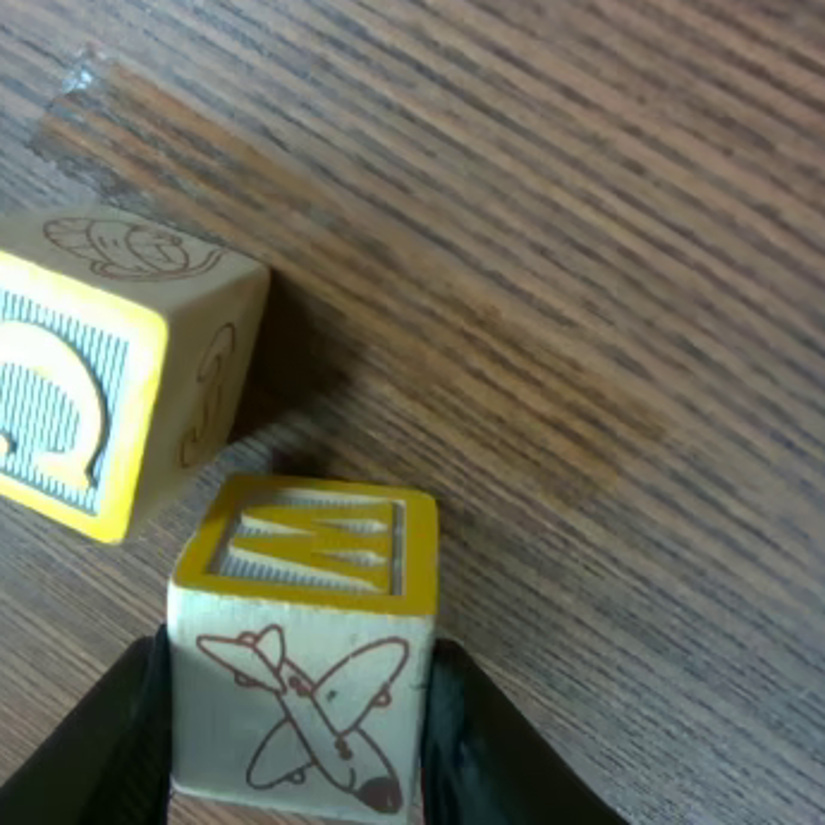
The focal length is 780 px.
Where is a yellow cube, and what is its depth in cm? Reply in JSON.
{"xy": [96, 312], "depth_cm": 7.9}
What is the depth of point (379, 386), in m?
0.10
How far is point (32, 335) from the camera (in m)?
0.08
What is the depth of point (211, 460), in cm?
10.7
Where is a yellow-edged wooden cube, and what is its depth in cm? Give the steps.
Pixel: (302, 589)
Endpoints: (170, 632), (429, 659)
Apparent size = sqrt((429 - 170)**2 + (659 - 632)**2) = 260 px
Real size ~ 2.9 cm
Distance from the camera = focal length * real size / apparent size = 780 * 2.9 / 260 = 8.7 cm
